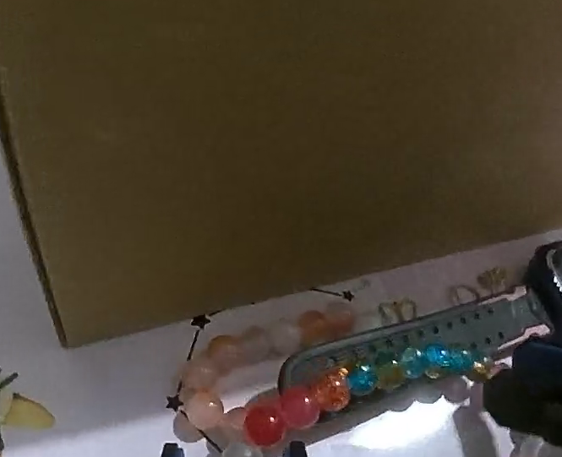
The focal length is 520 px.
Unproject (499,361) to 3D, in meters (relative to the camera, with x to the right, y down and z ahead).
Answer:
(0.073, 0.041, 0.156)

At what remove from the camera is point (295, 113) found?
4.00 inches

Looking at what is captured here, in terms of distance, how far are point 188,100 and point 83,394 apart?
83mm

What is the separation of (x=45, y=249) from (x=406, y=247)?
11.2cm

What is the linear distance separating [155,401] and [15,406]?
0.038 meters

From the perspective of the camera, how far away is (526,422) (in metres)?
0.128

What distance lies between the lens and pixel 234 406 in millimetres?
131

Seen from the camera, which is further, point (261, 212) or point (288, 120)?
point (261, 212)

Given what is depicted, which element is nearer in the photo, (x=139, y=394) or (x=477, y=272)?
(x=139, y=394)

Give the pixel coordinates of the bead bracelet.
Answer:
(261, 423)

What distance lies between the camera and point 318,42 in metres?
0.089

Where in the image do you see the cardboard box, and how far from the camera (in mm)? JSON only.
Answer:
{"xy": [316, 114], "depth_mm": 104}

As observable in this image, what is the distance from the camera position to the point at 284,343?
0.469ft

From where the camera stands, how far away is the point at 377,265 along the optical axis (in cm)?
16.9

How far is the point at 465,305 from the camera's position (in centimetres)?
16.2

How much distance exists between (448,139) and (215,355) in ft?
0.275

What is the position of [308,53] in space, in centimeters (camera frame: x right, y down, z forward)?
(0.5, -3.2, 9.1)

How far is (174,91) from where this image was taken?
86 mm
